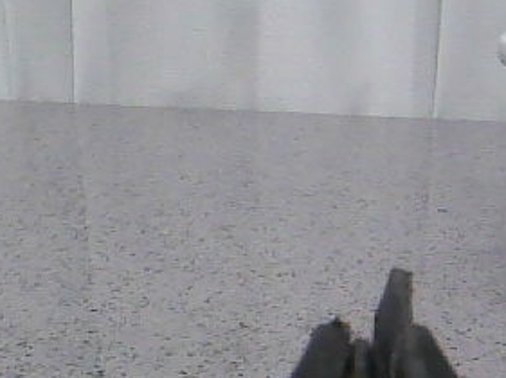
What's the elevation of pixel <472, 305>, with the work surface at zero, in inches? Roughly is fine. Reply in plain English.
It's 0 inches up.
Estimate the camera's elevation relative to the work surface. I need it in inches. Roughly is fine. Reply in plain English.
It's 7 inches up.
